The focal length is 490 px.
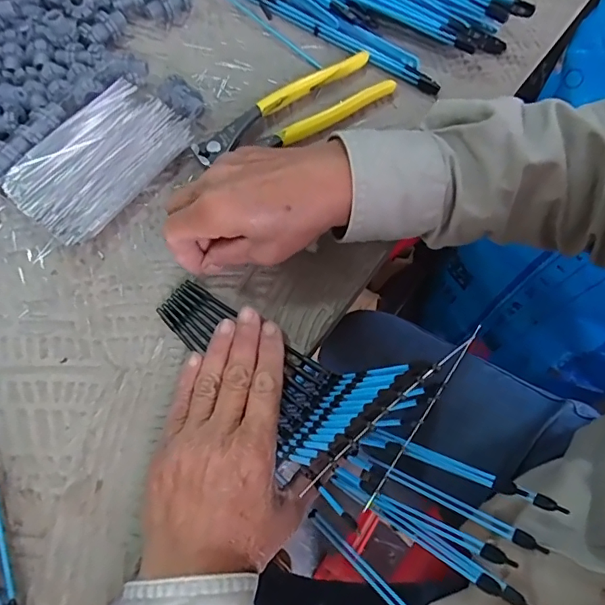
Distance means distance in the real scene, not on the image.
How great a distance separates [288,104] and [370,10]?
11.6cm

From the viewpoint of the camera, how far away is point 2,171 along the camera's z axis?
0.349 metres

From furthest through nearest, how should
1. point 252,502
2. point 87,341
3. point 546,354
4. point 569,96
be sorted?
1. point 546,354
2. point 569,96
3. point 87,341
4. point 252,502

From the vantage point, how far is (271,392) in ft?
0.939

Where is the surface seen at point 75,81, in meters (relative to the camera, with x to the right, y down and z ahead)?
(-0.175, -0.170, 0.375)

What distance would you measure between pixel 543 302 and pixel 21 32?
732 millimetres

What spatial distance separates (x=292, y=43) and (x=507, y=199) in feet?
0.802

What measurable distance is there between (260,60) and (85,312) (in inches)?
9.93

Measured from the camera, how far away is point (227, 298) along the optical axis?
33.2 cm

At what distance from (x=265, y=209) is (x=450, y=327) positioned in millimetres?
788

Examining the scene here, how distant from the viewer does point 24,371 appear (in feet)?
1.021

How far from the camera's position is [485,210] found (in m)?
0.283

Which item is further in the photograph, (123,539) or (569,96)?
(569,96)

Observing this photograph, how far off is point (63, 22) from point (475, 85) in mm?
335

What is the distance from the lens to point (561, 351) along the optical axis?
0.776 m

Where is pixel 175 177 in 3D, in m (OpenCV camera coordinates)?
(-0.096, -0.095, 0.367)

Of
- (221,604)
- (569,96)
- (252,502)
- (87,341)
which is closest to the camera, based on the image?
(221,604)

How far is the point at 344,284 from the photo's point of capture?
331mm

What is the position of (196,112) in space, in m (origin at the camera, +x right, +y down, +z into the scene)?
(-0.081, -0.146, 0.372)

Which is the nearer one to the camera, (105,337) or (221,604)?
(221,604)

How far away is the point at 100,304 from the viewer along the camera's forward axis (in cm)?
33.0

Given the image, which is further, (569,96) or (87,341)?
(569,96)

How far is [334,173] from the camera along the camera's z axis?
0.892 ft
